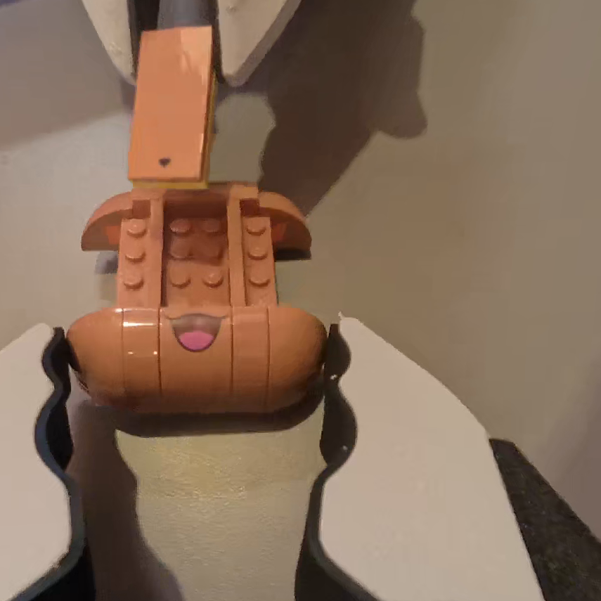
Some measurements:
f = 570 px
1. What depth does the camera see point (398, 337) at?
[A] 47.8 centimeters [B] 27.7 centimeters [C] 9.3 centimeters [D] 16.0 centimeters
D
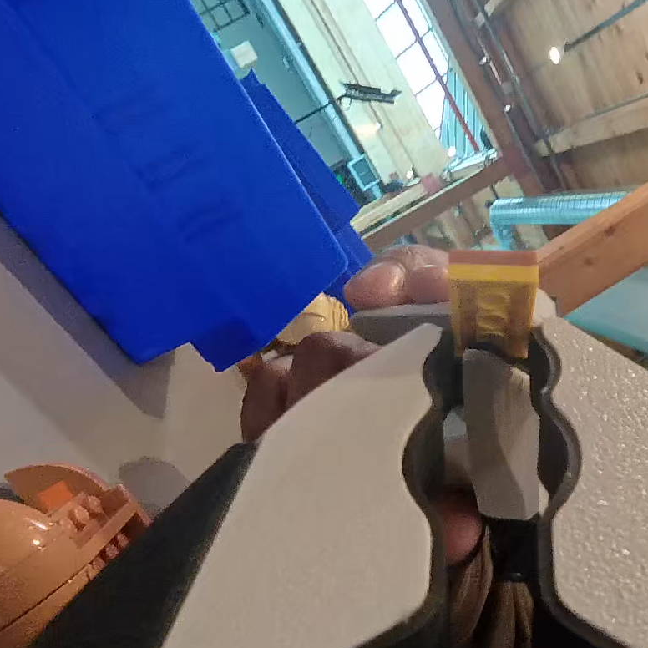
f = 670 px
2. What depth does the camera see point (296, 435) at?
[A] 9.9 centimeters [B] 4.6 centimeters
A
